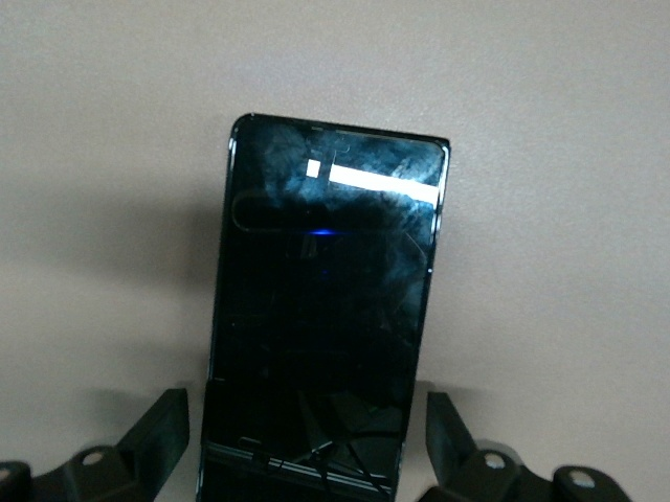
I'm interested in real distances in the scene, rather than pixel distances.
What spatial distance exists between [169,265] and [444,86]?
0.376 ft

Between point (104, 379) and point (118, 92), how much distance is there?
0.103 metres

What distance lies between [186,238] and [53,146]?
0.055m

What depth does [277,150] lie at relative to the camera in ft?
0.417

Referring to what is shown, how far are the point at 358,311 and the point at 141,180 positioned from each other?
8.7 cm

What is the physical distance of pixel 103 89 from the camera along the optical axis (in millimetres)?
136

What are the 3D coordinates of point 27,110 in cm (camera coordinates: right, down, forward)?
(-10.5, -4.8, 13.6)

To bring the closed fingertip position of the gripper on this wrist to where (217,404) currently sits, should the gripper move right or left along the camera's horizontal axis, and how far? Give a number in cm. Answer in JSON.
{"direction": "left", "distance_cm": 3.0}

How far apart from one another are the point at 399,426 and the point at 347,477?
26mm

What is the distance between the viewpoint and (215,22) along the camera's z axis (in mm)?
134

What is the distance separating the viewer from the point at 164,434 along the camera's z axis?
0.424ft

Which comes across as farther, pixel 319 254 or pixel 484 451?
pixel 319 254

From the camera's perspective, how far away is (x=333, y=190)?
129mm

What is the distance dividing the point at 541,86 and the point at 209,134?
0.378 feet

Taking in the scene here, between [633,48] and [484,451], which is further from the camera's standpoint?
[633,48]

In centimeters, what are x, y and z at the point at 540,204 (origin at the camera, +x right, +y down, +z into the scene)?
(7.2, -1.7, 14.4)

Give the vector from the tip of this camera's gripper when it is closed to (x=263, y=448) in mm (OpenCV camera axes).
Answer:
(-15, 8, -25)

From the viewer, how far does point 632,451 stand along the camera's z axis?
0.157 metres

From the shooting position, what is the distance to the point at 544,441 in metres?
0.156

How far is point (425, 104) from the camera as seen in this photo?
13.8cm

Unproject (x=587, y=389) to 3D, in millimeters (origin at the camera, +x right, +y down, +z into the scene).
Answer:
(96, 52, 154)

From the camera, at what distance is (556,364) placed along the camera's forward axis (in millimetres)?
152

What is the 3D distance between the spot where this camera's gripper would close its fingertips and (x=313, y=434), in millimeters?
26

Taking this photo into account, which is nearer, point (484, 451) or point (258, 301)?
point (484, 451)

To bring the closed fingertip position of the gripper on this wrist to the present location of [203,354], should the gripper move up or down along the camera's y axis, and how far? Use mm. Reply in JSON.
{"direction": "up", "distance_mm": 22}
